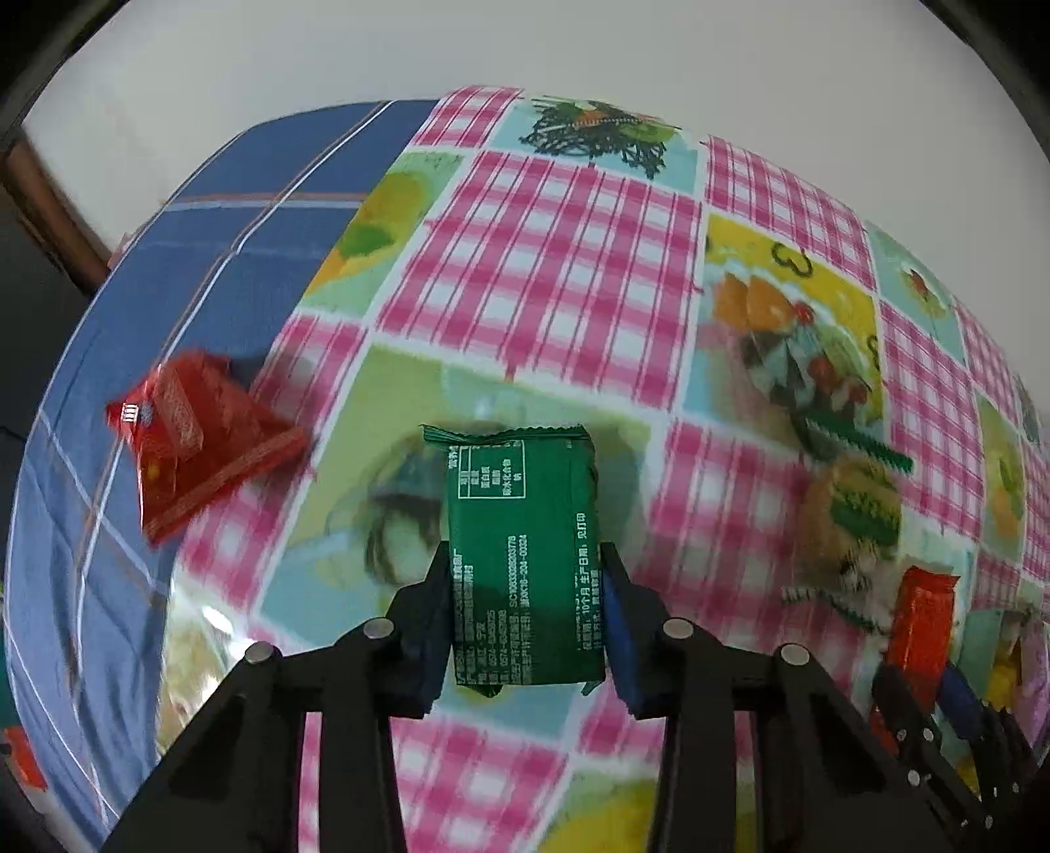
Relative to the bun bag @ (854, 519), the small pouch @ (191, 447) is on the left in the image.
Going from the green foil snack packet @ (525, 525) to the small pouch @ (191, 447) in camera left/right, up/down and forward/back terms: 116 mm left, 21 mm up and 0 mm forward.
